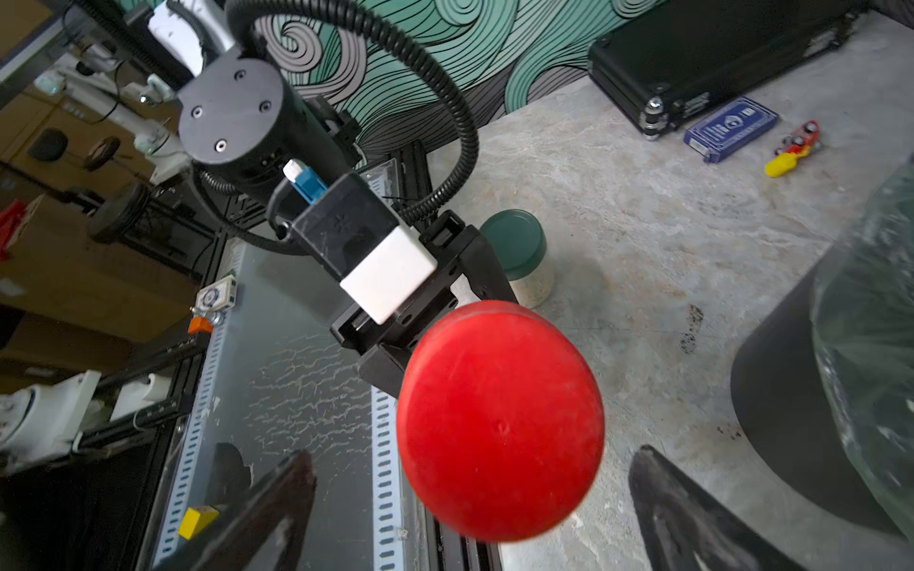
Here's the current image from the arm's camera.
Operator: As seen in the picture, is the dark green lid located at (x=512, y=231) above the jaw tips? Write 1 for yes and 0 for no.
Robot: 1.
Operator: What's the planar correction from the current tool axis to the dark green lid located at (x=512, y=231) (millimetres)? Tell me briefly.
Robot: You'd move 52mm to the right and 28mm down.
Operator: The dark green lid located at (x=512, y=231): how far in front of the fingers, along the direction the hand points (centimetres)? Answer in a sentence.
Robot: The approach depth from the fingertips to the dark green lid located at (x=512, y=231) is about 29.4cm.
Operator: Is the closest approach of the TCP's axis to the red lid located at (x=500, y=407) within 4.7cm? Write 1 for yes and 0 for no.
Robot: 1
